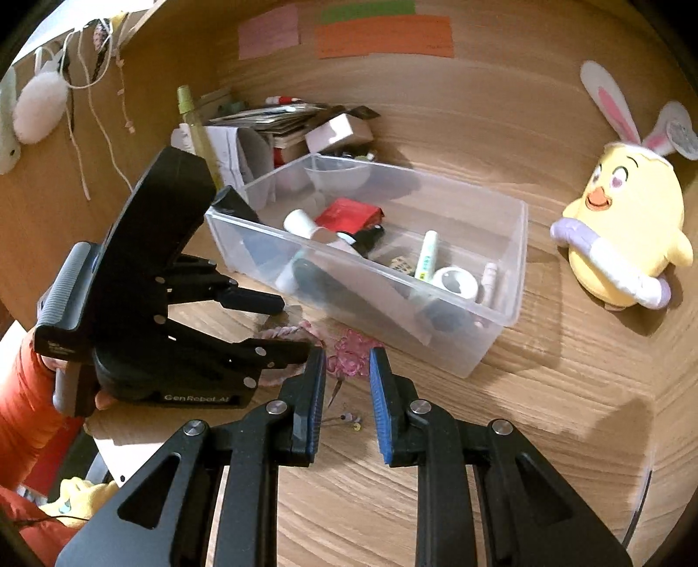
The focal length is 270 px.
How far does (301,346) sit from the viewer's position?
180 mm

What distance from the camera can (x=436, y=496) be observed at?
0.147 ft

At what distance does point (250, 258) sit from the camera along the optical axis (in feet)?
0.763

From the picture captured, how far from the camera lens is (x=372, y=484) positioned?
0.126m

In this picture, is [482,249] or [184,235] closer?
[184,235]

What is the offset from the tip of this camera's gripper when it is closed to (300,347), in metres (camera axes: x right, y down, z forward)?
(-0.030, 0.003, 0.050)

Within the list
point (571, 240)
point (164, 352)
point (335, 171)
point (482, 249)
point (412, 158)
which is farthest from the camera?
point (412, 158)

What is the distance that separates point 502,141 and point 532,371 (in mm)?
282

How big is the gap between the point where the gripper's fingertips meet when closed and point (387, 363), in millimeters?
30

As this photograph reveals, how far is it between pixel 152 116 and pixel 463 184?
52.6 centimetres

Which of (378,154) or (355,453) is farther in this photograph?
(378,154)

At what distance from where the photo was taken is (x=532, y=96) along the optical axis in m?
0.202

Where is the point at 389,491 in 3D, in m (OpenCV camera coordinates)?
(0.027, 0.117, 0.122)

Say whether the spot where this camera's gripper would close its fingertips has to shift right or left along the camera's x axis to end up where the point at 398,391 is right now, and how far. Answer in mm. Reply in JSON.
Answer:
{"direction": "right", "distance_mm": 18}

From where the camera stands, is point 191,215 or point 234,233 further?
point 234,233

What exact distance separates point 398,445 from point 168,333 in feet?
0.376

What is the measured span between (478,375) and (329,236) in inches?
6.12

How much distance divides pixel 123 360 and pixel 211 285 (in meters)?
0.105

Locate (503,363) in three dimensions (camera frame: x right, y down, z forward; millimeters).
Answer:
(121, 56, 174)

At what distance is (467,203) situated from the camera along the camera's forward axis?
238 mm

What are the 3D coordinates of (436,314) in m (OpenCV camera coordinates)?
(0.052, 0.014, 0.143)

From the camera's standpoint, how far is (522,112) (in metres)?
0.225

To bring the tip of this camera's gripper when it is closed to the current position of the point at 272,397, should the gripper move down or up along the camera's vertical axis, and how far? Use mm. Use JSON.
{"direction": "down", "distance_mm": 39}

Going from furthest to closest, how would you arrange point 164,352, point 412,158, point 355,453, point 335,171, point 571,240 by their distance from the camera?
point 412,158, point 335,171, point 571,240, point 355,453, point 164,352

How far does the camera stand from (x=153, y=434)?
0.479ft

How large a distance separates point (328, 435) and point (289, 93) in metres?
0.488

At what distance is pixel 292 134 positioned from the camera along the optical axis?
12.92 inches
